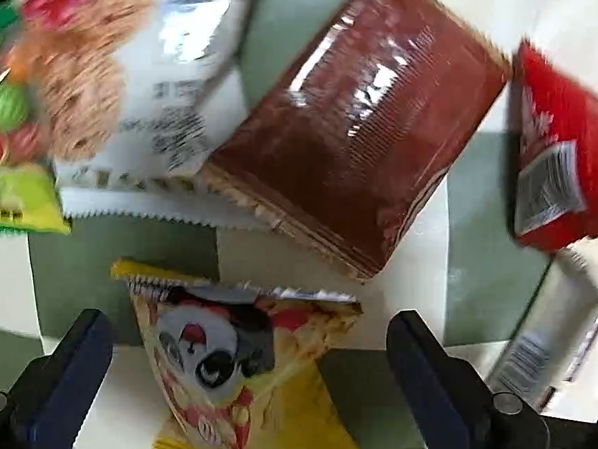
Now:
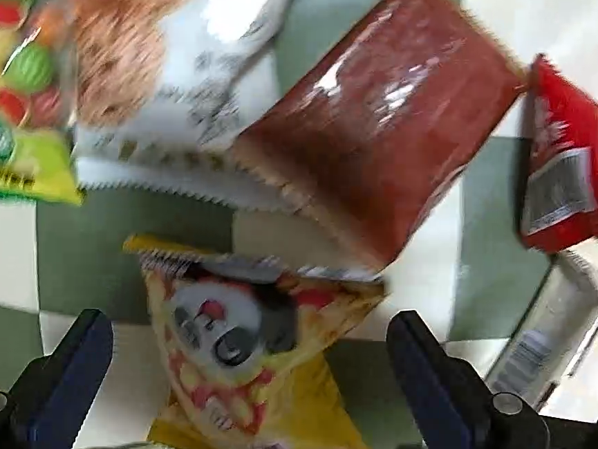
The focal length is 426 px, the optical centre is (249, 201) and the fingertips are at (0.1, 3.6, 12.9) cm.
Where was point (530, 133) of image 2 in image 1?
[518, 127]
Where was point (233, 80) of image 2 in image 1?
[195, 104]
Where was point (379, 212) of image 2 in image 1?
[359, 222]
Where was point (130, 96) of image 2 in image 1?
[96, 129]
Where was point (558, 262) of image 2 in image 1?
[557, 260]
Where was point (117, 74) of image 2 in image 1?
[81, 109]
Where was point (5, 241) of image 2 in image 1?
[2, 272]
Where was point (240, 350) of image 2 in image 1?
[220, 373]
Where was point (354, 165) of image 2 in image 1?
[328, 177]
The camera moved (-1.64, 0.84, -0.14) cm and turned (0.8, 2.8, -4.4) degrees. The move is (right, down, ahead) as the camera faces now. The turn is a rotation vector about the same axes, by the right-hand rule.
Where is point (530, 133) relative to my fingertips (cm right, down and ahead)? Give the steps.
Same point in image 1: (518, 127)
Lens distortion: too large to triangulate
Estimated depth: about 14.1 cm
Right of the camera: about 11.2 cm
Down from the camera: about -2.7 cm
Offset = (right, down, depth) - fingertips = (11.2, -2.7, 14.1) - (0.1, 3.6, 12.9) = (11.1, -6.3, 1.2) cm
Between the fingers? no
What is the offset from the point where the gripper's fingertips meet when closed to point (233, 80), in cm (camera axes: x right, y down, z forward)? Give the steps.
Same point in image 1: (195, 104)
Lens distortion: small
Corrected for the turn = (195, 104) rotated by (-0.8, -2.8, 4.4) degrees = (181, 105)
Shift in x = 181 - 233 = -52 px
Pixels from centre = 181 - 249 = -68 px
Depth = (focal length * move right - pixels from centre * move ahead) / shift = (426 * (-1.64) - (-68) * (-0.14)) / (-52) = (-698.64 - 9.52) / (-52) = -708.16 / (-52) = 13.6 cm
Right of the camera = (x - centre x) * depth / focal length = (233 - 249) * 13.6 / 426 = -0.5 cm
Down from the camera = (y - centre y) * depth / focal length = (80 - 201) * 13.6 / 426 = -3.9 cm
Offset = (right, down, depth) - fingertips = (-0.5, -3.9, 13.6) - (0.1, 3.6, 12.9) = (-0.6, -7.5, 0.7) cm
Between the fingers? no
